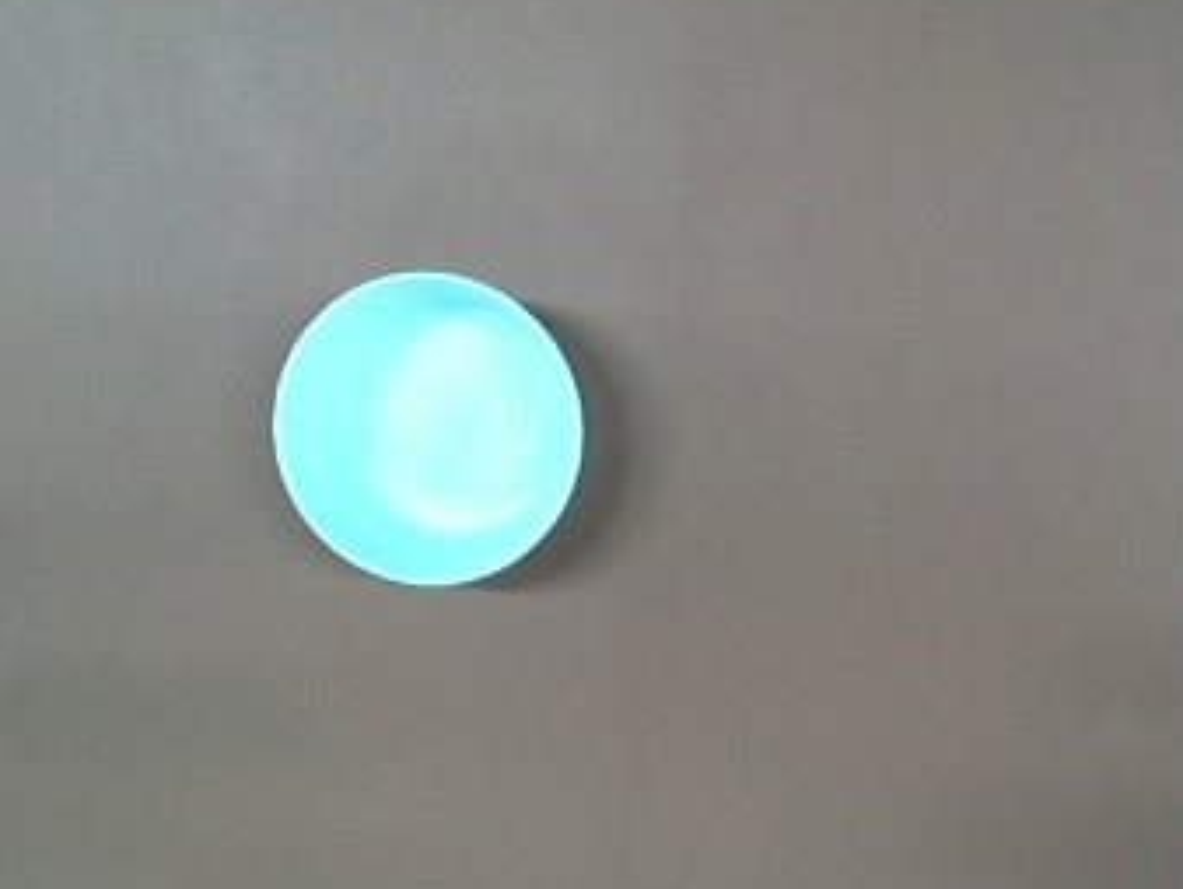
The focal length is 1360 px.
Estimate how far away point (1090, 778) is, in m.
0.549
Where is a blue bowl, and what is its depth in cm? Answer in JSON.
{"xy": [428, 425], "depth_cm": 55.5}
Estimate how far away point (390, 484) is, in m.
0.556
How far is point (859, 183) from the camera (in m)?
0.536
